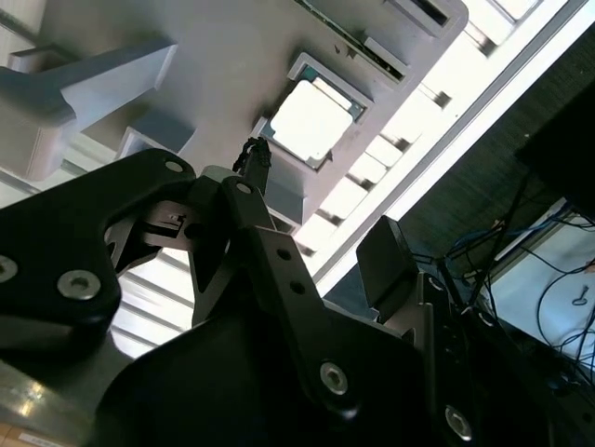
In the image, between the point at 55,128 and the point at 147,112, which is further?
the point at 147,112

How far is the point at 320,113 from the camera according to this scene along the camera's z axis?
0.771 ft

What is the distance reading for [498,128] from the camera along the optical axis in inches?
43.14

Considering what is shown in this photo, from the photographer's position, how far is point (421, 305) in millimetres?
105

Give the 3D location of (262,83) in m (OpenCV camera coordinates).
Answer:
(-0.022, -0.090, 0.242)

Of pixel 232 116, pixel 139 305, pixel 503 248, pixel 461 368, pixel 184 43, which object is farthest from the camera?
pixel 503 248

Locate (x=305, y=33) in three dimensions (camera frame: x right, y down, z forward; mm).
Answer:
(6, -115, 225)

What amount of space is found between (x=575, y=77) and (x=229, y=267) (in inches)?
50.06

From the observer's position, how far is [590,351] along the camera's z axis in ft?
4.659

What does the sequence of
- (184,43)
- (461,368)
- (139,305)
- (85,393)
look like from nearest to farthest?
1. (85,393)
2. (461,368)
3. (184,43)
4. (139,305)

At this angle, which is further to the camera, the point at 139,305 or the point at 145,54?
the point at 139,305

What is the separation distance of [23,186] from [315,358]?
1.070 ft

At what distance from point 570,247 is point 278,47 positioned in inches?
50.32

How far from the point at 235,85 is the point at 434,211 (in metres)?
1.142

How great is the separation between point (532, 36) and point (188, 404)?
0.276m

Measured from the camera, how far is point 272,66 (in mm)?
236

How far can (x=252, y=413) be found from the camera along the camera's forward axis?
0.061 m

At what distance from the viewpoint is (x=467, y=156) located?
114.9cm

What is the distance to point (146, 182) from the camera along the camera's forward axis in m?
0.097

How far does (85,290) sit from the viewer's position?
6.4cm

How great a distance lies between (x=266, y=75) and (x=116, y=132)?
0.118 metres

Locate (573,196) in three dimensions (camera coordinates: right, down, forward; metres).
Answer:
(0.693, -0.059, 0.912)
